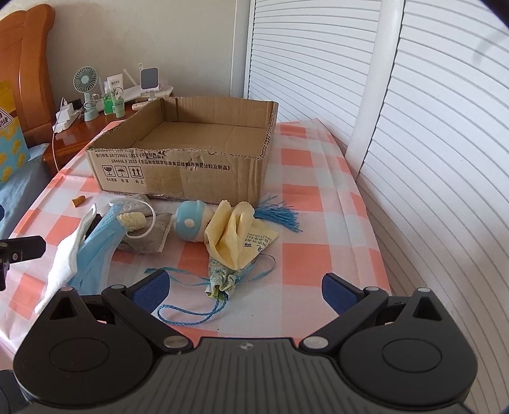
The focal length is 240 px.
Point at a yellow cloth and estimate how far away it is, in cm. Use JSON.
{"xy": [235, 238], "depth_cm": 22.1}
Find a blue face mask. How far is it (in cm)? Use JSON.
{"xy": [96, 252], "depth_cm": 17.7}
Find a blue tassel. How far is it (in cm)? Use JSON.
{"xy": [278, 213], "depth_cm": 30.3}
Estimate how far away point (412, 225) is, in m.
0.32
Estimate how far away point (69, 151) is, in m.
0.56
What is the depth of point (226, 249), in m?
0.23
